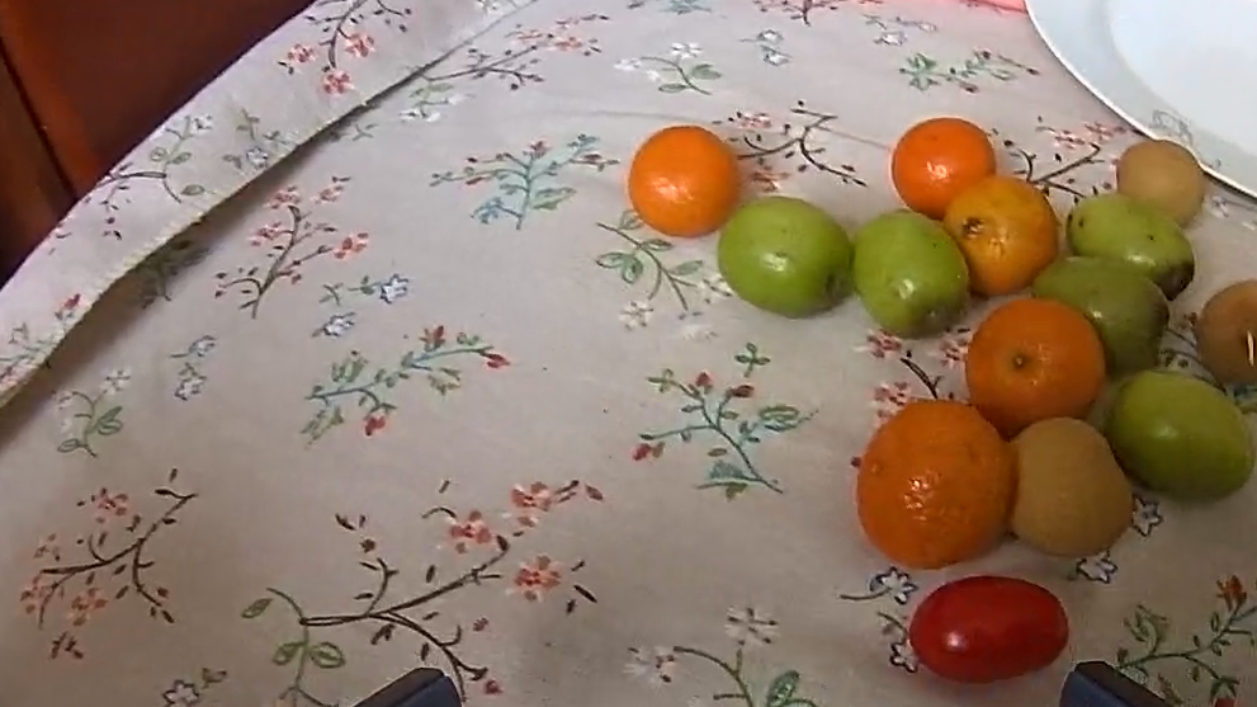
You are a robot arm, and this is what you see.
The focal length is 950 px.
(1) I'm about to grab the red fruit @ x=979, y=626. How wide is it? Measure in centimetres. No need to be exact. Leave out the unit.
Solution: 2
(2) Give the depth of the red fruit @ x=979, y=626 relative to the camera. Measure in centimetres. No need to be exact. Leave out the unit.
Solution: 17
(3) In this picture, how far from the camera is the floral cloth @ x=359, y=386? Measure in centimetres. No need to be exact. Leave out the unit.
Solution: 22
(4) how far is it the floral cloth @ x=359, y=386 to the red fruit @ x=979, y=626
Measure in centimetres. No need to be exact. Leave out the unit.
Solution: 16
